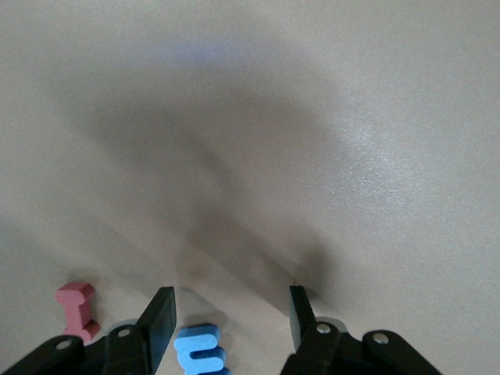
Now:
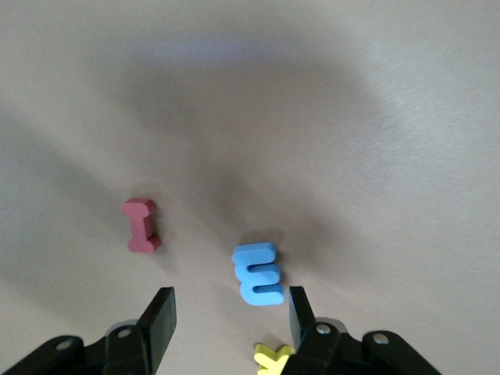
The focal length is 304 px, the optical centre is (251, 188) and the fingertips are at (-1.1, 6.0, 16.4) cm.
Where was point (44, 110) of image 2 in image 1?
out of view
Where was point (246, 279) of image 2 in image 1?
[190, 366]
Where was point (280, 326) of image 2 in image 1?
out of view
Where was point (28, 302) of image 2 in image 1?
out of view
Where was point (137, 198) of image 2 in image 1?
[74, 282]
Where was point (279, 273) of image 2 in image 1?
[224, 359]
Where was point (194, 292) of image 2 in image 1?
out of view
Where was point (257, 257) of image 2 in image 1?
[200, 343]
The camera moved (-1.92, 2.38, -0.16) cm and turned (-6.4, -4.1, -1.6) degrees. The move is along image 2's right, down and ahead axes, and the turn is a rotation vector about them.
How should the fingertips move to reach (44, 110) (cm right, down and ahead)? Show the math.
Match in image 1: out of view, so can't triangulate
Estimated depth ≈ 16.6 cm
Right of the camera ≈ -11.5 cm
Down from the camera ≈ -4.3 cm
From the fingertips = (right, down, depth) − fingertips = (-11.5, -4.3, 16.6) − (-1.1, 6.0, 16.4) = (-10.4, -10.3, 0.2) cm
Would the fingertips close on that exact spot? no
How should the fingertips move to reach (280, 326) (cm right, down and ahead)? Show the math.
Match in image 1: out of view, so can't triangulate
Estimated depth ≈ 18.9 cm
Right of the camera = (x − centre x) × depth / focal length = (280 − 251) × 18.9 / 304 = 1.8 cm
Down from the camera = (y − centre y) × depth / focal length = (326 − 188) × 18.9 / 304 = 8.6 cm
From the fingertips = (right, down, depth) − fingertips = (1.8, 8.6, 18.9) − (-1.1, 6.0, 16.4) = (2.9, 2.6, 2.5) cm
Would the fingertips close on that exact spot? no
